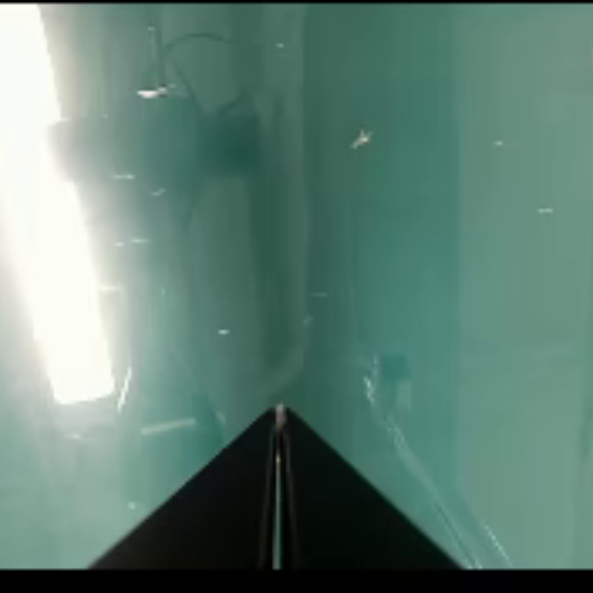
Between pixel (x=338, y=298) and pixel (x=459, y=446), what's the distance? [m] 0.094
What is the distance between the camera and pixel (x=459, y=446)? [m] 0.367
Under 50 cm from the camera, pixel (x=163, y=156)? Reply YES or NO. YES
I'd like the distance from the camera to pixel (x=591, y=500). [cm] 39.0
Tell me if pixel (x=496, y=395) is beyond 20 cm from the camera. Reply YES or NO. YES
